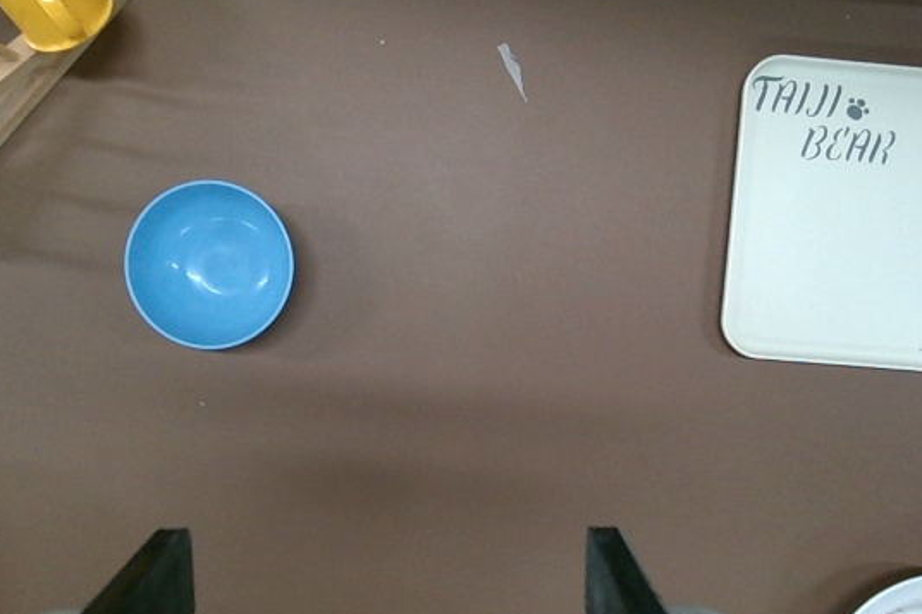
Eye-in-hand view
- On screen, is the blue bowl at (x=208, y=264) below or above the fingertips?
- The blue bowl at (x=208, y=264) appears above the fingertips in the shot.
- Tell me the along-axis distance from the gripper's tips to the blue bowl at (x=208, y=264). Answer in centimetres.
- About 40.7 centimetres along the axis.
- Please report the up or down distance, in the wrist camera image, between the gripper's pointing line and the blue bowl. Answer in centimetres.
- Target offset 4.8 centimetres up.
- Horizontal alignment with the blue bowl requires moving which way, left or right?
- Easy: left.
